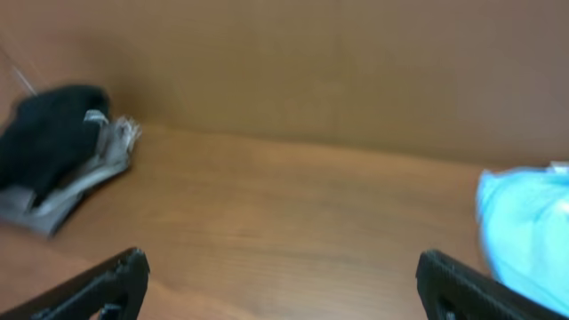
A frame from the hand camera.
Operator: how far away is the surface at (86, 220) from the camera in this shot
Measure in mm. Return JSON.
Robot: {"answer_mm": 550}
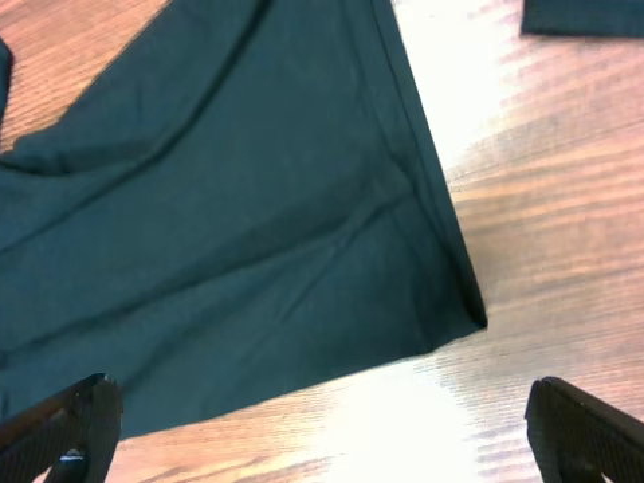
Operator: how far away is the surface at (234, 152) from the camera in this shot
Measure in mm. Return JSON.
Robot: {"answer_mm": 298}
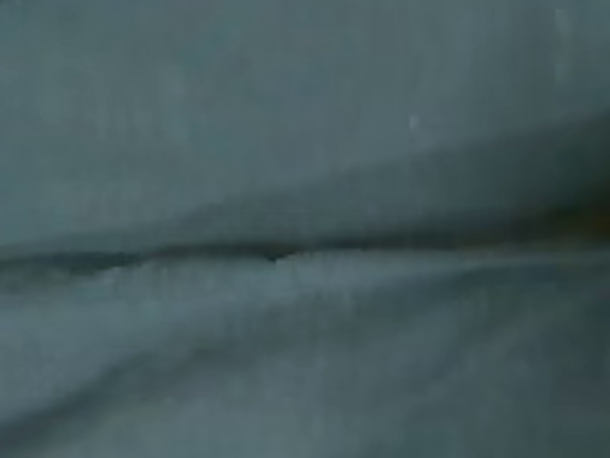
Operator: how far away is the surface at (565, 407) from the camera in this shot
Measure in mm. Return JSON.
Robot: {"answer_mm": 286}
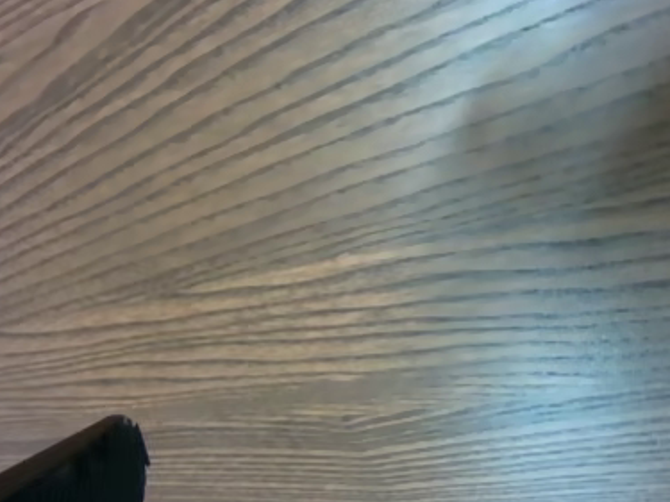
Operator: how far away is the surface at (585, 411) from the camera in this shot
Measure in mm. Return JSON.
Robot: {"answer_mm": 209}
